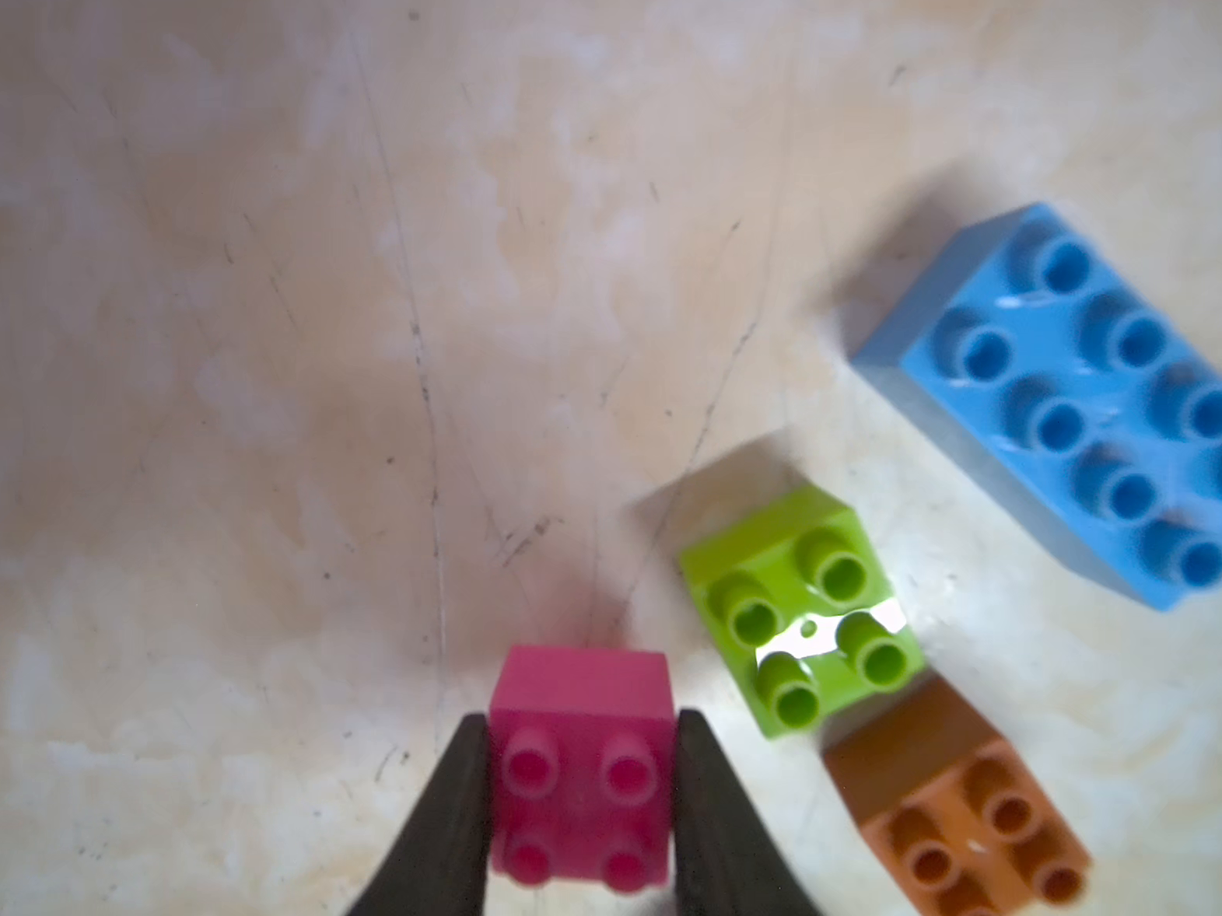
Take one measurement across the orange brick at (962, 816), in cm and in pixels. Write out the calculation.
Actual size ≈ 3.1 cm
Opposite edges: (887, 870), (1028, 770)
Size in pixels = √((1028 − 887)² + (870 − 770)²) = 173 px
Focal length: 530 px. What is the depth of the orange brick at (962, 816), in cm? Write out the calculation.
Depth = focal length × actual size / size in pixels = 530 × 3.1 / 173 = 9.5 cm
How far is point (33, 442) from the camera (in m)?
0.116
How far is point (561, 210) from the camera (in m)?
0.104
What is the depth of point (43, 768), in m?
0.129
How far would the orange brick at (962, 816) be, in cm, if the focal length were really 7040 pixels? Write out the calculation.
Depth = focal length × actual size / size in pixels = 7040 × 3.1 / 173 = 126.2 cm
